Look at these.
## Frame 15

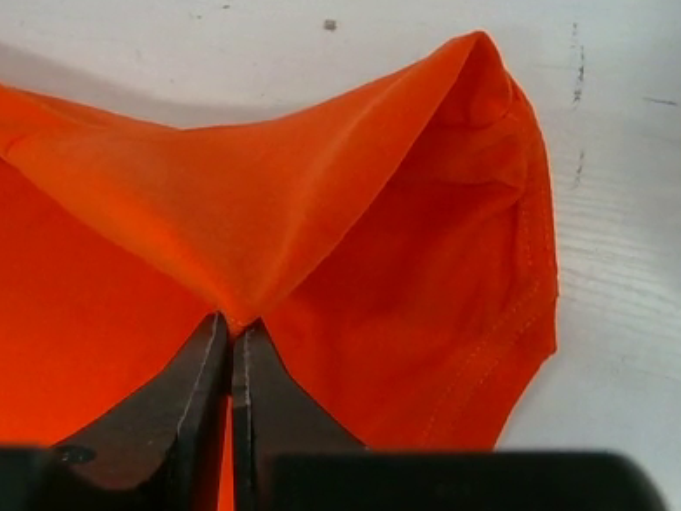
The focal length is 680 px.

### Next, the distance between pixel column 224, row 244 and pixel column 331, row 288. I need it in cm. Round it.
12

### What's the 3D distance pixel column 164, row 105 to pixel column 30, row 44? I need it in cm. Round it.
10

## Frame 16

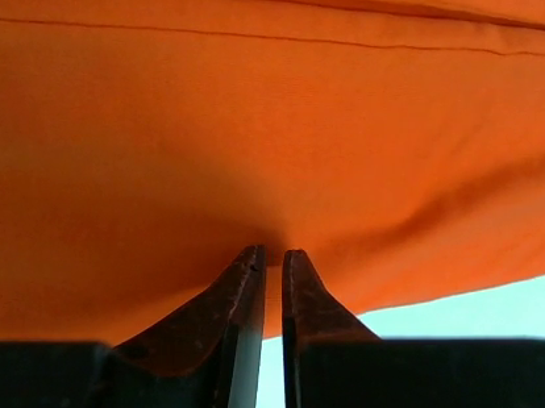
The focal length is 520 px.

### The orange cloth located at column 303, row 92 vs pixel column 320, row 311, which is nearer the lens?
pixel column 320, row 311

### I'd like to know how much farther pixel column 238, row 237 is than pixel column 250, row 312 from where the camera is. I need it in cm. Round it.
2

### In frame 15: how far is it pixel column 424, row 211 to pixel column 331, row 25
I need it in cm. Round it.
10

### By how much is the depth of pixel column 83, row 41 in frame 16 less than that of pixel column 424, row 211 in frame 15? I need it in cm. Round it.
19

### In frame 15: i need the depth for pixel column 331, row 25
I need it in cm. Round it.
32

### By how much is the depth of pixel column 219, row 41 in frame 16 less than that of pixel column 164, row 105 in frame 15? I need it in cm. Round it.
22

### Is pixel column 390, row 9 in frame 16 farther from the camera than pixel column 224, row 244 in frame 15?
nope

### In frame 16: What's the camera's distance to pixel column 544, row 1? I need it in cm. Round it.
15

